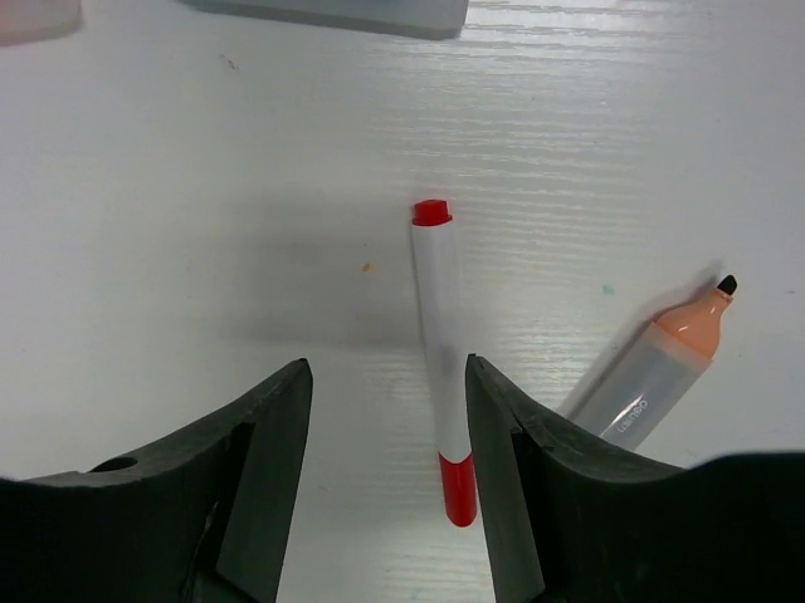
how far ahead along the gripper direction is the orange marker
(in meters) 0.010
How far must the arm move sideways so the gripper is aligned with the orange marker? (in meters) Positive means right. 0.093
